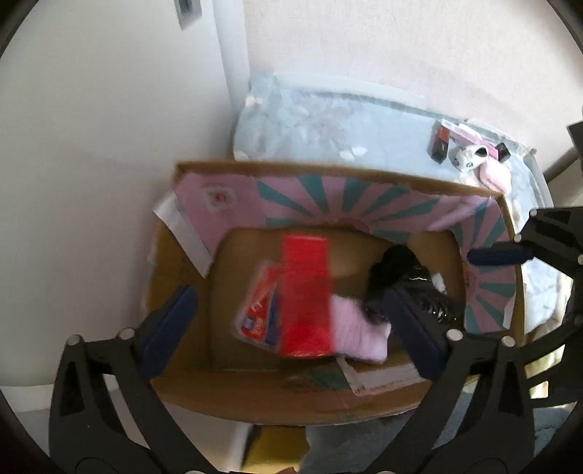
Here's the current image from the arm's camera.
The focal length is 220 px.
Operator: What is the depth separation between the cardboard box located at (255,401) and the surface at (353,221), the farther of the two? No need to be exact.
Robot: by 10 cm
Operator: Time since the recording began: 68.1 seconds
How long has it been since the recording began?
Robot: 68.1 seconds
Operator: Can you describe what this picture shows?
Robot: An open box with a patterned lining holds several items on a table, with black gripper parts at the edges of the view.
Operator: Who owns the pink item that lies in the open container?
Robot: The photo can't tell us that.
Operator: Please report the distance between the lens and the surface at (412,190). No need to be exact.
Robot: 17 cm from the camera.
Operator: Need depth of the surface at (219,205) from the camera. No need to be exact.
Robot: Looks like 21 cm.
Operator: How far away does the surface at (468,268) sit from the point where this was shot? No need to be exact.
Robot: The camera is 22 cm from the surface at (468,268).
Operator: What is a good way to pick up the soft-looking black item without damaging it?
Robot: Grip it gently and lift it straight up.
